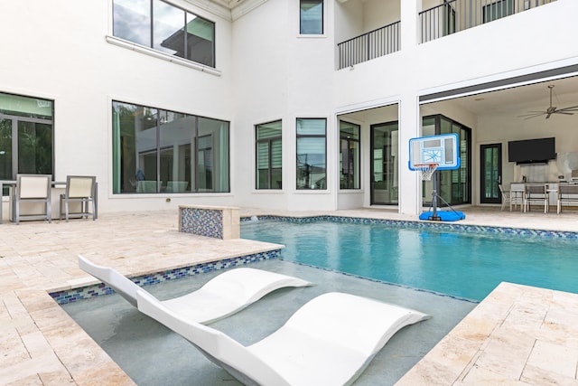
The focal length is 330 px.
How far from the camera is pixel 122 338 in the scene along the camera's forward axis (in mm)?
1987

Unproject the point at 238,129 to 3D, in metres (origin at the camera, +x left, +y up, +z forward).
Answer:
(1.68, 2.12, 11.08)

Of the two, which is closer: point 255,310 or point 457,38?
point 255,310

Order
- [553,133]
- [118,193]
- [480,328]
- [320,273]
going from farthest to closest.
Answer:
[553,133] > [118,193] > [320,273] > [480,328]

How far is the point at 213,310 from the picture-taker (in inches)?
89.7

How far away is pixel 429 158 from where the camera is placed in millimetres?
7031

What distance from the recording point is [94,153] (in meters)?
8.15

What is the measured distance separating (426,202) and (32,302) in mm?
9071

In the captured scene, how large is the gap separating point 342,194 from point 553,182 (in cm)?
668

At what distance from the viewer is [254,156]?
415 inches

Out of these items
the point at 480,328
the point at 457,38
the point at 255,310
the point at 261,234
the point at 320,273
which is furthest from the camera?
the point at 457,38

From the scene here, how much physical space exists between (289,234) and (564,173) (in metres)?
9.44

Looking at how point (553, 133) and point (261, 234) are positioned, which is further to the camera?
point (553, 133)

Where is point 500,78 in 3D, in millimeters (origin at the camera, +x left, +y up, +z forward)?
(-4336, 2348, 6773)

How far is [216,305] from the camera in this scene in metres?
2.37

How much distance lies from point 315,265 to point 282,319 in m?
1.55

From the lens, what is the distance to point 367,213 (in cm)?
823

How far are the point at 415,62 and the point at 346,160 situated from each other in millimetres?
3313

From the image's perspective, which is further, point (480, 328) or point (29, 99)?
point (29, 99)

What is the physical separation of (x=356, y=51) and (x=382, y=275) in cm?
813

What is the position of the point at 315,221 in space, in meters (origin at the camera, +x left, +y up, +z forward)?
(-0.65, -0.69, 8.12)

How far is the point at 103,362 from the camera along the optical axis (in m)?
1.33

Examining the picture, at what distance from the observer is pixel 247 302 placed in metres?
2.41
